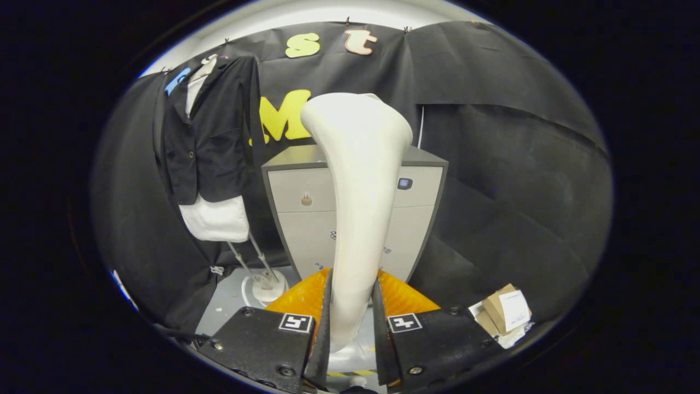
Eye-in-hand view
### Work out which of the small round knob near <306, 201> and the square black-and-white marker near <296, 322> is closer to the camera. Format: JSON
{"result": "square black-and-white marker"}

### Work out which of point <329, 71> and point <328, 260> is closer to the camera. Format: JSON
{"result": "point <328, 260>"}

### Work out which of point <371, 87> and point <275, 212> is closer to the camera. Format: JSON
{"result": "point <275, 212>"}

